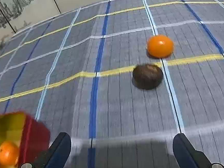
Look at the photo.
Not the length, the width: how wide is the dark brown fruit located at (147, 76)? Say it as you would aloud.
four centimetres

